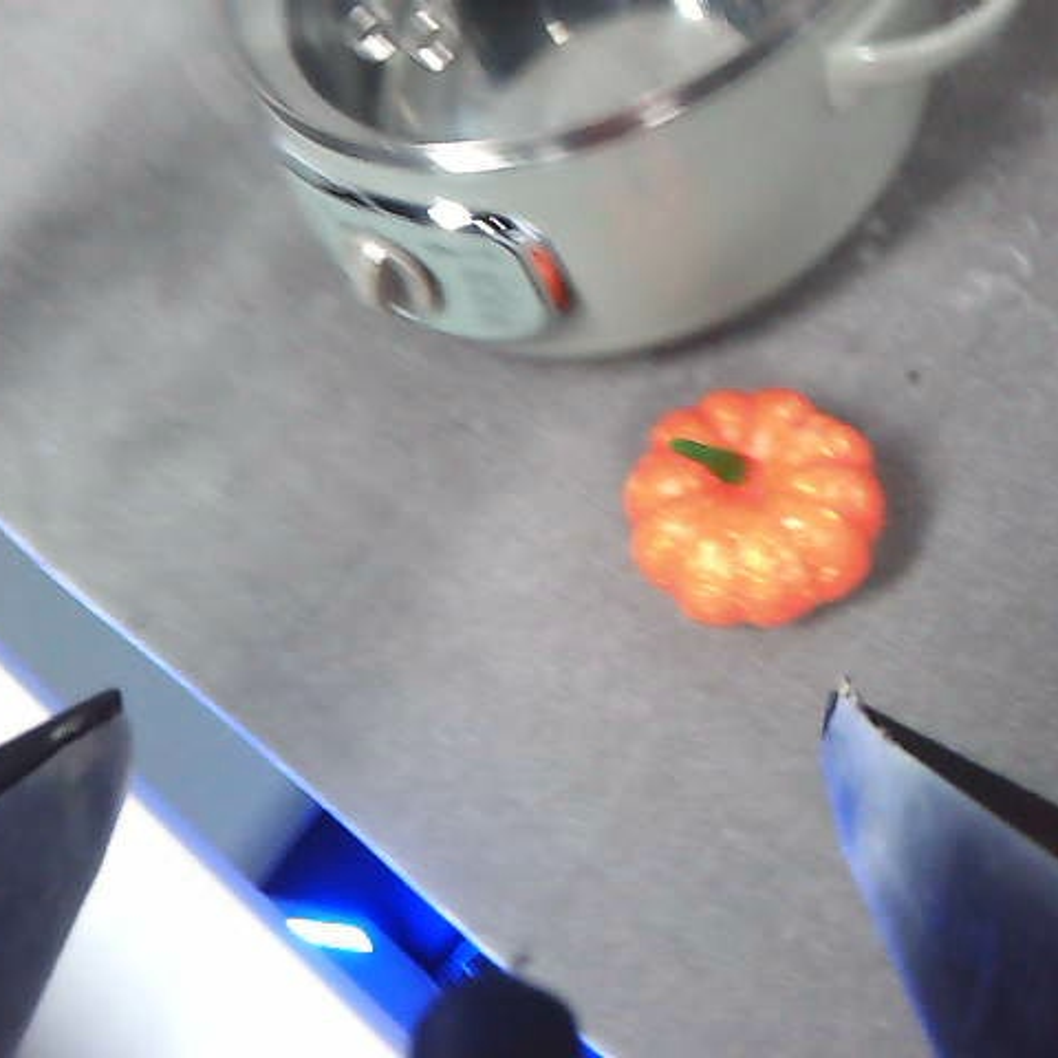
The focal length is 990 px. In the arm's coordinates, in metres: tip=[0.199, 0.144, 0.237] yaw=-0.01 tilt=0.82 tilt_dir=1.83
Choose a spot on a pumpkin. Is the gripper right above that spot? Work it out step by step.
Pumpkin: pixel (754, 505)
Where the gripper would land: (659, 866)
Offset right in the image ≈ 0.042 m
Offset up in the image ≈ 0.103 m
Image right, in the arm's axes = (cos(yaw), sin(yaw)) = (cos(-0.01), sin(-0.01)) = (1.000, -0.010)
Image up, in the arm's axes = (-sin(yaw), cos(yaw)) = (0.010, 1.000)
Move = offset right × image right + offset up × image up = 0.042 × (1.000, -0.010) + 0.103 × (0.010, 1.000) = (0.043, 0.103) m
New position = tip + move = (0.199, 0.144) + (0.043, 0.103) = (0.242, 0.247) m
Distance to move = √(0.043² + 0.103²) = 0.112 m
Lined up (within 0.02 m)? 0.112 ≥ 0.02, so no
